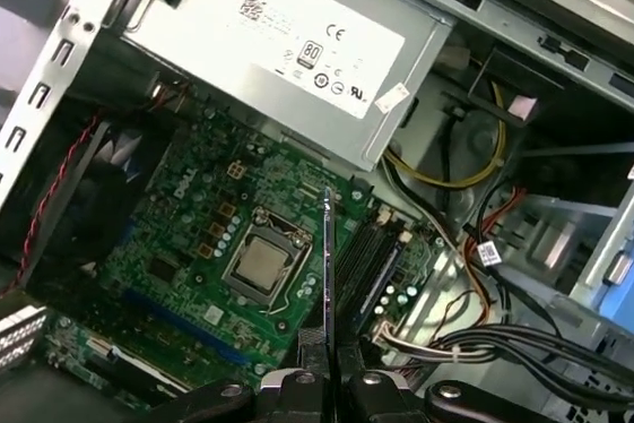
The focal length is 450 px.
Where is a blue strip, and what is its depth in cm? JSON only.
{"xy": [202, 336], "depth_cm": 34.6}
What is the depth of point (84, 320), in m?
0.289
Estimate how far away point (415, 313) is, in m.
0.357
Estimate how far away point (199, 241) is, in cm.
35.3
